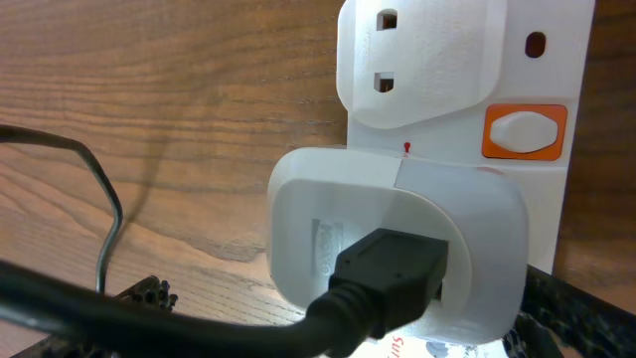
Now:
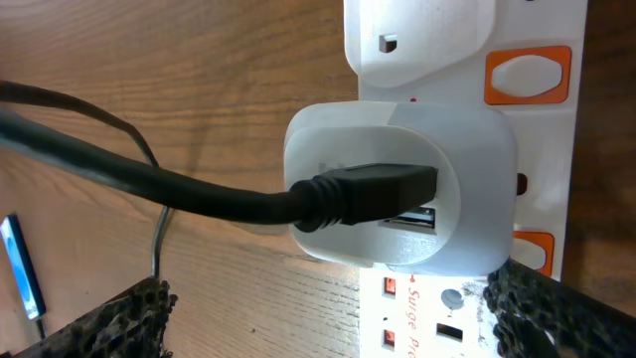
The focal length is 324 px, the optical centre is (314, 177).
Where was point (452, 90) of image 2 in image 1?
[449, 139]
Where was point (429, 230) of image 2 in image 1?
[434, 301]
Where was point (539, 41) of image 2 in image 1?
[538, 98]
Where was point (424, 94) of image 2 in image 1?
[420, 140]
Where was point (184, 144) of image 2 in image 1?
[139, 156]
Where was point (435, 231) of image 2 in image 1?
[442, 302]
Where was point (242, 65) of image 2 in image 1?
[211, 76]
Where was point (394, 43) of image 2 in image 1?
[390, 82]
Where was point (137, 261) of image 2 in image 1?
[78, 279]
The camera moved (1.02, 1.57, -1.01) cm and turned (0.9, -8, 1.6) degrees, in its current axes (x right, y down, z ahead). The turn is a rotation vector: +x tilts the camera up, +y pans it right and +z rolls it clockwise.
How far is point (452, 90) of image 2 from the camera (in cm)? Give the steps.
In image 1: (449, 139)
Lens distortion: small
Corrected for the turn = (449, 139) rotated by (-0.9, 8, -1.6) degrees = (504, 137)
Shift in x = 504 - 452 = 52 px
Pixels from centre = 504 - 314 = 190 px
Depth = (focal length * move right - pixels from centre * move ahead) / shift = (324 * 1.02 - 190 * (-1.01)) / 52 = (330.48 - (-191.9)) / 52 = 522.38 / 52 = 10.0 cm
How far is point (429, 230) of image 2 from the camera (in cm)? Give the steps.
In image 1: (434, 301)
Lens distortion: small
Corrected for the turn = (434, 301) rotated by (-0.9, 8, -1.6) degrees = (493, 311)
Shift in y = 311 - 230 = 81 px
Pixels from centre = 311 - 177 = 134 px
Depth = (focal length * move down - pixels from centre * move ahead) / shift = (324 * 1.57 - 134 * (-1.01)) / 81 = (508.68 - (-135.34)) / 81 = 644.02 / 81 = 8.0 cm
